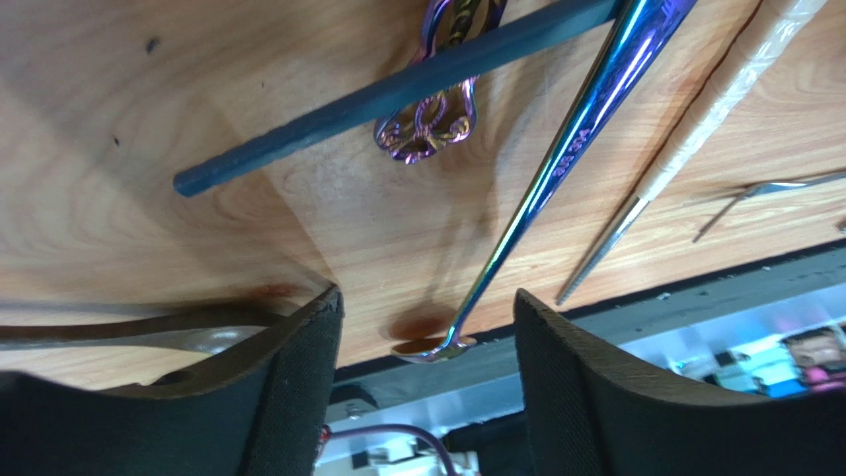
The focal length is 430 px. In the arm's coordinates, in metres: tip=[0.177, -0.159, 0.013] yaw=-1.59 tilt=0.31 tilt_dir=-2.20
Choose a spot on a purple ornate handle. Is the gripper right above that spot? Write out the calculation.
Purple ornate handle: pixel (412, 141)
Where the gripper would land: (420, 272)
Gap right in the picture ≈ -0.001 m
Gap up in the picture ≈ 0.073 m
Picture right, in the arm's axes = (cos(yaw), sin(yaw)) = (cos(-1.59), sin(-1.59)) = (-0.019, -1.000)
Picture up, in the arm's axes = (-sin(yaw), cos(yaw)) = (1.000, -0.019)
Move = gap right × picture right + gap up × picture up = -0.001 × (-0.019, -1.000) + 0.073 × (1.000, -0.019) = (0.073, 0.000) m
New position = tip + move = (0.177, -0.159) + (0.073, 0.000) = (0.250, -0.159) m
Distance to move = √(0.073² + 0.000²) = 0.073 m
Lined up (within 0.02 m)? 0.073 ≥ 0.02, so no
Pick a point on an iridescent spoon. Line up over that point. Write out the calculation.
Iridescent spoon: pixel (648, 22)
Where the gripper would land: (420, 272)
Gap right in the picture ≈ 0.031 m
Gap up in the picture ≈ 0.101 m
Picture right, in the arm's axes = (cos(yaw), sin(yaw)) = (cos(-1.59), sin(-1.59)) = (-0.019, -1.000)
Picture up, in the arm's axes = (-sin(yaw), cos(yaw)) = (1.000, -0.019)
Move = gap right × picture right + gap up × picture up = 0.031 × (-0.019, -1.000) + 0.101 × (1.000, -0.019) = (0.100, -0.033) m
New position = tip + move = (0.177, -0.159) + (0.100, -0.033) = (0.277, -0.192) m
Distance to move = √(0.100² + (-0.033)²) = 0.105 m
Lined up before the move (within 0.02 m)? 0.105 ≥ 0.02, so no
